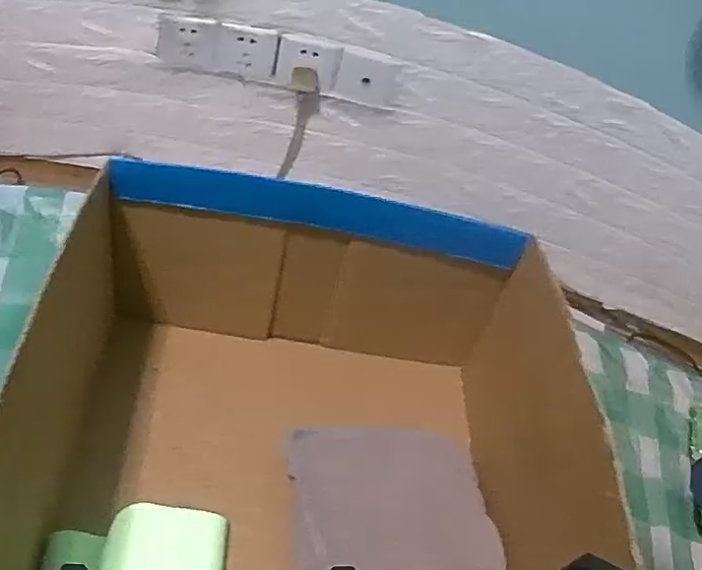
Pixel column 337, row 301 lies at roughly 34.6 centimetres from the camera.
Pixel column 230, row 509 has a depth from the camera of 27.7 centimetres.
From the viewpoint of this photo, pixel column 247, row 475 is 29.4 centimetres away.
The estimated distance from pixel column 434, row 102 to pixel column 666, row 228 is 44.9 centimetres.
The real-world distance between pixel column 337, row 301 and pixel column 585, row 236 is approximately 76.6 centimetres.
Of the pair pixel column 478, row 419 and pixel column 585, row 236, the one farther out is pixel column 585, row 236.
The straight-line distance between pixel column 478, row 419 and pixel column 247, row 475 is 13.8 centimetres.
